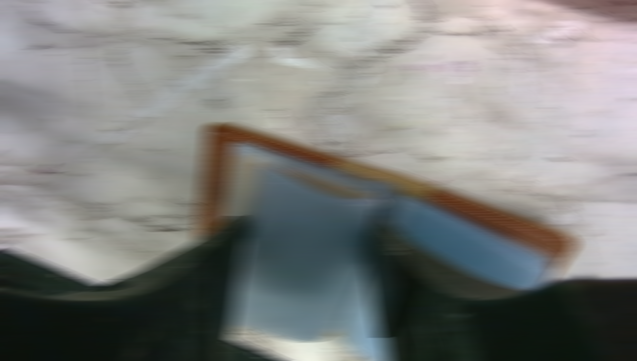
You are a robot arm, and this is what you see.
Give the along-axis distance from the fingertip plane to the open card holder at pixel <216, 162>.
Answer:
About 2.6cm along the axis.
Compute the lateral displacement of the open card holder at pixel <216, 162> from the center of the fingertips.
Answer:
Estimate: 4.3cm to the left.
